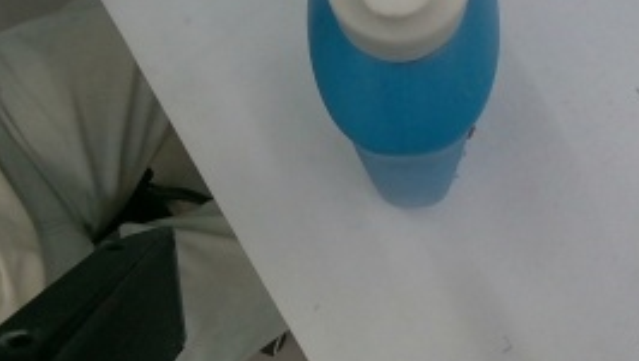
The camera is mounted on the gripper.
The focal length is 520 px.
<question>Is it more than 90 mm from the camera to the bottle seen at (x=404, y=56)?</question>
<answer>yes</answer>
<question>Along the viewing direction, how far away is the spot at pixel (x=416, y=359)?</question>
<answer>roughly 282 mm</answer>
<question>I need to know if the spot at pixel (x=544, y=104) is closer than 600 mm to the camera.</question>
<answer>yes</answer>
<question>Looking at this photo, is the spot at pixel (x=416, y=145) or the spot at pixel (x=342, y=263) farther from where the picture was taken?</question>
<answer>the spot at pixel (x=342, y=263)</answer>
<question>In terms of distance from the camera, by what margin does the spot at pixel (x=49, y=205) exceed the spot at pixel (x=544, y=338)?</question>
<answer>roughly 204 mm</answer>
<question>Estimate the distance that separates the spot at pixel (x=544, y=338) and the bottle seen at (x=404, y=56).</question>
<answer>roughly 212 mm</answer>
